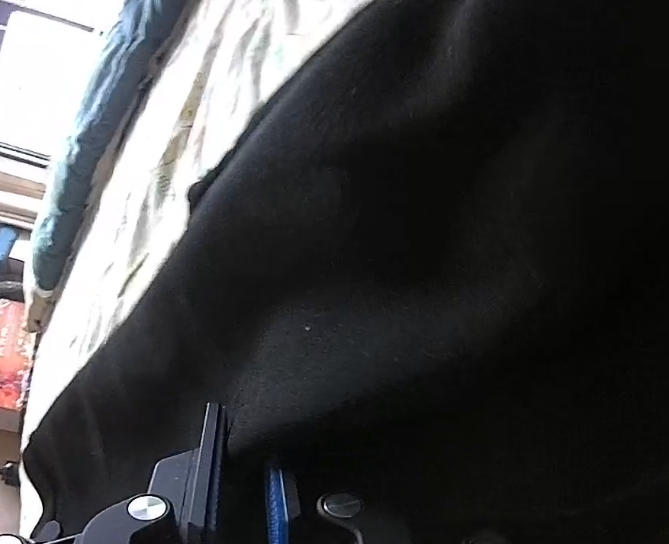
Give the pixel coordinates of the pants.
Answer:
[508, 217]

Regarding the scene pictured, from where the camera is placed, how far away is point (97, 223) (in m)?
0.743

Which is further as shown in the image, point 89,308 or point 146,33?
point 146,33

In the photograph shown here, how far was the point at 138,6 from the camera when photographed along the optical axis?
674 millimetres

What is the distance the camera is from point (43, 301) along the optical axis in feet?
3.861

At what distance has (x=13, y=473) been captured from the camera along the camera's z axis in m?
1.438

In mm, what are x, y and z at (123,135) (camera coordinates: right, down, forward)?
(-404, -276, 825)

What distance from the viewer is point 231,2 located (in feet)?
1.352

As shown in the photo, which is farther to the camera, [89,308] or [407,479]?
[89,308]

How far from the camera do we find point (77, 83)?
65.28 inches

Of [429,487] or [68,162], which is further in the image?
[68,162]

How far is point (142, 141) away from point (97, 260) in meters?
0.186

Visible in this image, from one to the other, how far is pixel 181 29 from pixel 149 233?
0.421 m

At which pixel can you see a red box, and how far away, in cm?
[4,369], 159.1 cm

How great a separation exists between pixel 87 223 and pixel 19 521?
5.330 feet

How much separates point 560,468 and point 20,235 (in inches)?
92.41

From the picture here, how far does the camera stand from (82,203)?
93.3 centimetres

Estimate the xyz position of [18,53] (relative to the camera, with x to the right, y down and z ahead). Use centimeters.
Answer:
(-123.6, -93.7, 144.4)

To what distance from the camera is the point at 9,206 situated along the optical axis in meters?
1.795
